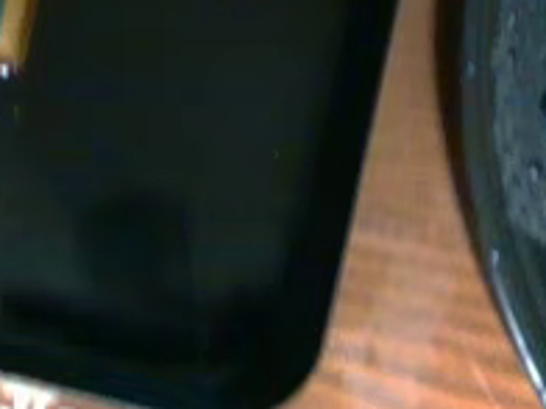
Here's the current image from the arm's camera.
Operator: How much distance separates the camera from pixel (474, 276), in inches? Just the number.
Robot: 10.6
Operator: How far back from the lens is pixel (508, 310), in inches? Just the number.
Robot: 10.1
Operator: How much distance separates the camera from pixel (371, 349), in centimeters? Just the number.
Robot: 26.3
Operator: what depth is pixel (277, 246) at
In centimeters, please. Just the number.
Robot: 25.7
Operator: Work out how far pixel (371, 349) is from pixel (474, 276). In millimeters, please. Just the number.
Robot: 37
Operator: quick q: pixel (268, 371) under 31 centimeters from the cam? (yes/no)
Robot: yes
